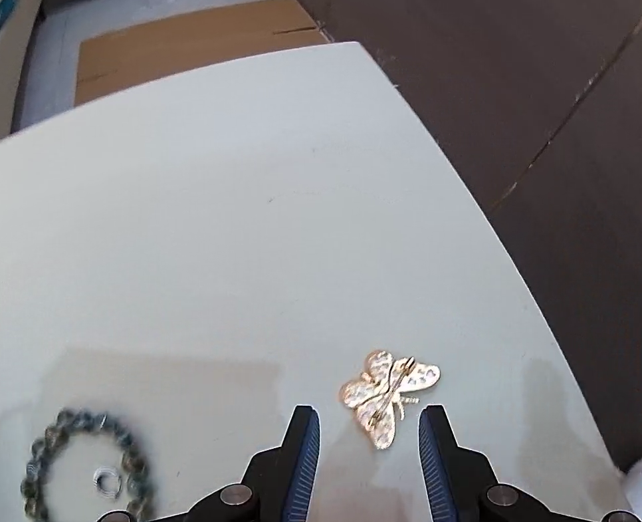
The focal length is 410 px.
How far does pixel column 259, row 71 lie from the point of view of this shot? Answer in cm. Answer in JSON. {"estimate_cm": 24.4}
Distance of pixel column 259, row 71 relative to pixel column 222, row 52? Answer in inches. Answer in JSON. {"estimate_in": 33.4}
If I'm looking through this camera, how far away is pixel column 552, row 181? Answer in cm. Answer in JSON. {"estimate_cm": 52.0}
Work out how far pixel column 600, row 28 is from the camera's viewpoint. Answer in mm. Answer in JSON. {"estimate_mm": 358}
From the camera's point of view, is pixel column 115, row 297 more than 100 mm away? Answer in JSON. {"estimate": true}
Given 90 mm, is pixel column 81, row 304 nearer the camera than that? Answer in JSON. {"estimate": false}
